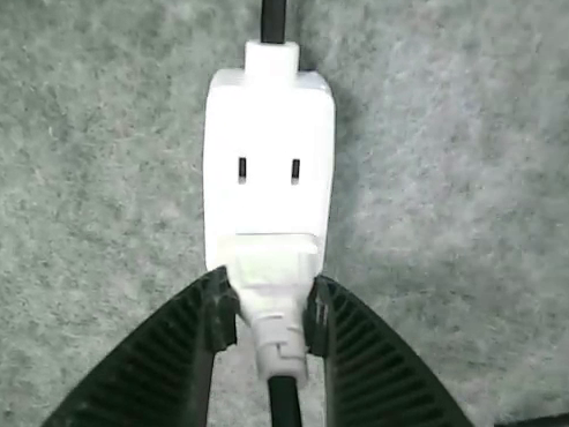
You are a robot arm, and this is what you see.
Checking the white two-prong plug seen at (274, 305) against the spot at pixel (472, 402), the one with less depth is the white two-prong plug seen at (274, 305).
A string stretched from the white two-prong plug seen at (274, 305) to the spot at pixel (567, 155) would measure 8 centimeters.
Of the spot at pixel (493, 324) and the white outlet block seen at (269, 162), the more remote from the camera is the spot at pixel (493, 324).
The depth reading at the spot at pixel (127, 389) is 9 centimeters.
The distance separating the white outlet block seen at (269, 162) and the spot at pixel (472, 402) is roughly 11 centimeters.
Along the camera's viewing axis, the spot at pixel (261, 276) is 12 centimeters out.
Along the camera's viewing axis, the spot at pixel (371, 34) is 12 centimeters out.
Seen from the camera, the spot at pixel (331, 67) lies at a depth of 12 centimeters.
